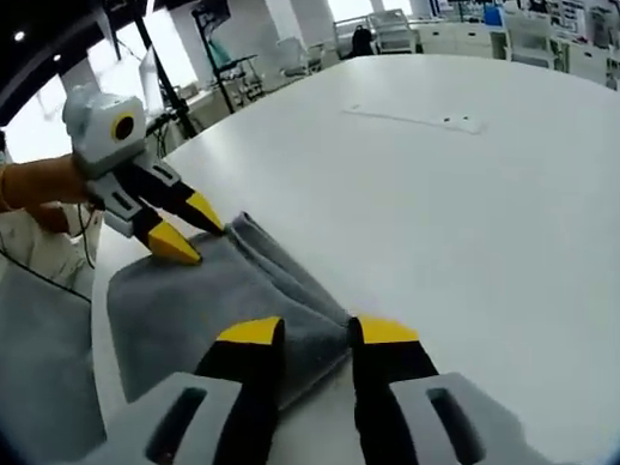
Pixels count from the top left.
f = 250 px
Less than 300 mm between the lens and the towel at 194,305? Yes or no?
yes
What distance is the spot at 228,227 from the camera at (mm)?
Somewhere near 234 mm.
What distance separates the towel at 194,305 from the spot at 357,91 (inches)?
Around 22.7 in, point to point.
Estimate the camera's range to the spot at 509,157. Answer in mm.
The camera is 222 mm from the spot at 509,157.
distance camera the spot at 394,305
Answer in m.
The depth is 0.169 m.
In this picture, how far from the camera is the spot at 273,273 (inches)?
Somewhere near 7.0 in.
